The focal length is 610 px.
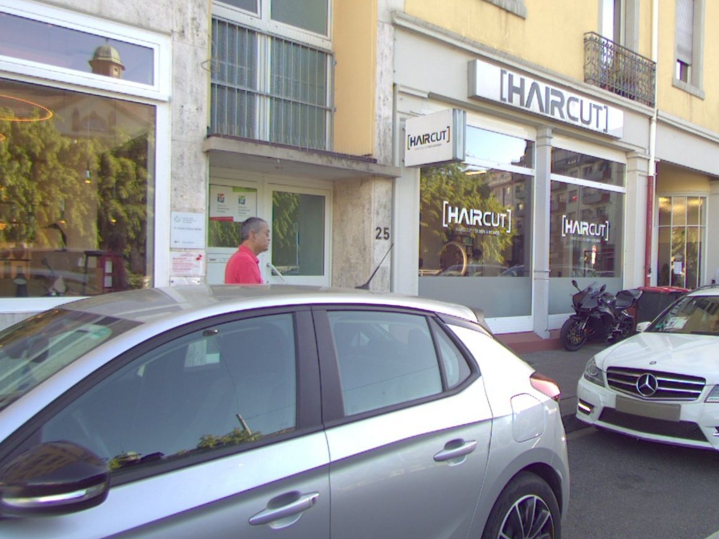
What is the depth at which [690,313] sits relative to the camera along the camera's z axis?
20.3 feet

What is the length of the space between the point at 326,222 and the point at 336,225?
170 millimetres

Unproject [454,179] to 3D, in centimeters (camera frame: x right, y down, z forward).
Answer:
(252, -228, 1587)

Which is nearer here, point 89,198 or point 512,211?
point 89,198

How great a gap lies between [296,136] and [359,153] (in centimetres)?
81

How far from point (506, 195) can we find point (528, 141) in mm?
973

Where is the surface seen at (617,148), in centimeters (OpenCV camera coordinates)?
(502, -228, 1150)

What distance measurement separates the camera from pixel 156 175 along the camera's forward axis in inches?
238

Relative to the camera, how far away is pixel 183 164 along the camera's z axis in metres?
6.27

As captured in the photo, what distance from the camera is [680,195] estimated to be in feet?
54.7

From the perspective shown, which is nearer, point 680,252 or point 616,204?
point 616,204

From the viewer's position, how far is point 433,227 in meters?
15.4

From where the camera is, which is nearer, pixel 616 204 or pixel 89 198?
pixel 89 198

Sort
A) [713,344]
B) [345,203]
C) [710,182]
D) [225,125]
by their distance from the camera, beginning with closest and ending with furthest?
[713,344], [225,125], [345,203], [710,182]

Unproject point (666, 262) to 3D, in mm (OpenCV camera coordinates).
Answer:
(8858, -208, 16942)

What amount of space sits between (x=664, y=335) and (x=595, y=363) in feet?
2.55

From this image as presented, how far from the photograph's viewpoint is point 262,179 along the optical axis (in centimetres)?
774

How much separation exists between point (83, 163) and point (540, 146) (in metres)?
7.08

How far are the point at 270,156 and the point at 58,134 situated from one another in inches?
214

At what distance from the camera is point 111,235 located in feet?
26.2

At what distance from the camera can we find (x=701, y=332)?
5.53m

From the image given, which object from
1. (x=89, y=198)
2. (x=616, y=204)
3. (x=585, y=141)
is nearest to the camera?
(x=89, y=198)

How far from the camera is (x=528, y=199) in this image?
1009 centimetres
